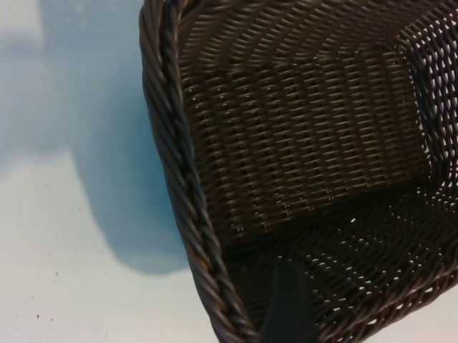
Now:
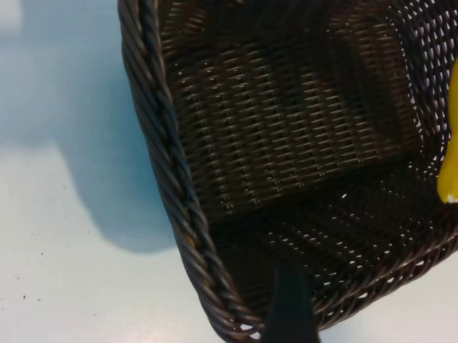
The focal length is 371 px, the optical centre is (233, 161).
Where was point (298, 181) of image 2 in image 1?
[307, 204]
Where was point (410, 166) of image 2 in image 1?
[418, 191]
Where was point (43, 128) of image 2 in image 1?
[62, 150]
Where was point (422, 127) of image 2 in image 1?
[430, 153]
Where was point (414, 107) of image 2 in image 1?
[422, 133]
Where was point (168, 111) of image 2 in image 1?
[185, 138]
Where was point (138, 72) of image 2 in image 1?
[157, 101]
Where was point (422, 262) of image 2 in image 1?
[431, 289]
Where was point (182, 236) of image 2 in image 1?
[195, 259]
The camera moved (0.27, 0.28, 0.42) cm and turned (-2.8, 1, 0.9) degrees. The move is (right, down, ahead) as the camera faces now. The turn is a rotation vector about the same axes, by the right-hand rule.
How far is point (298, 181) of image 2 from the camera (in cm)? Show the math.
Same point in image 1: (307, 204)
Lens distortion: small
Without the rotation = (307, 204) rotated by (2.8, -1, -0.9) degrees = (300, 184)
Disparity in y = 184 - 181 = 3 px, too small to triangulate
Depth ≈ 21.8 cm
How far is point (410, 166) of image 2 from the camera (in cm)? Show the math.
Same point in image 1: (418, 191)
Lens distortion: small
Without the rotation = (418, 191) rotated by (2.8, -1, -0.9) degrees = (410, 170)
Disparity in y = 170 - 166 = 4 px, too small to triangulate
Depth ≈ 24.8 cm
